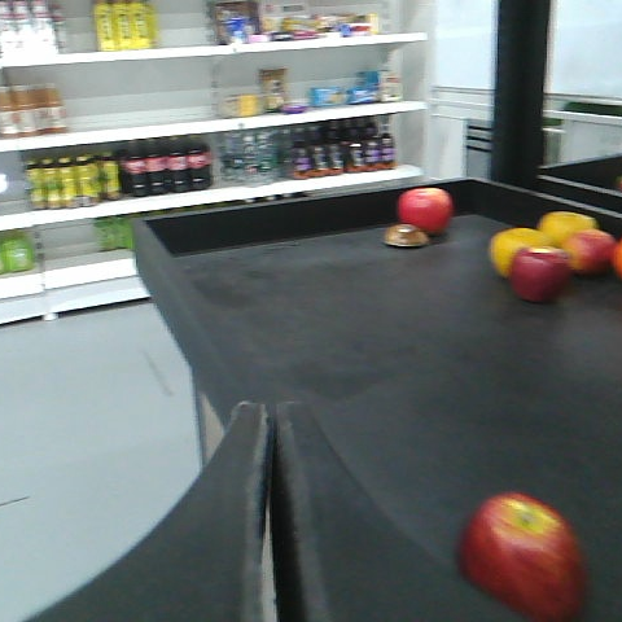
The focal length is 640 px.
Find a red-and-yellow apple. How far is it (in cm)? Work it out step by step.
Pixel: (591, 246)
Endpoints: (588, 230), (588, 275)
Size in pixels = 275 - 230 = 45 px
True size ≈ 6.8 cm
Distance from the camera = focal length · true size / size in pixels = 640 · 6.8 / 45 = 96.7 cm
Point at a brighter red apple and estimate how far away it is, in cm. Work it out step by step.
Pixel: (539, 271)
Endpoints: (540, 246), (540, 302)
Size in pixels = 302 - 246 = 56 px
True size ≈ 7.6 cm
Distance from the camera = focal length · true size / size in pixels = 640 · 7.6 / 56 = 86.9 cm
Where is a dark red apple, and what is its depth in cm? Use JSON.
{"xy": [520, 551], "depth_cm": 37.3}
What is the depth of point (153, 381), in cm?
212.4
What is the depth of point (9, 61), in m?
2.417
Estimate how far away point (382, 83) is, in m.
3.050
